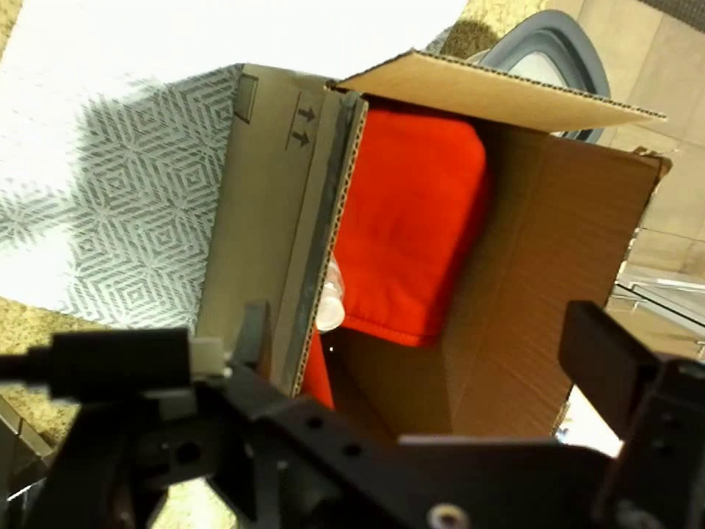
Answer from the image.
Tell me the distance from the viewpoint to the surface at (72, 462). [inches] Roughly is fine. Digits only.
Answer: 3
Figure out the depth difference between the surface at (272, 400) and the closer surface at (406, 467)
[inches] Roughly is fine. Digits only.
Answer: 1
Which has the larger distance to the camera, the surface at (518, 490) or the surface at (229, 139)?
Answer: surface at (229, 139)
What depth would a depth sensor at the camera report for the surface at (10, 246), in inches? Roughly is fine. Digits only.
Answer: 19
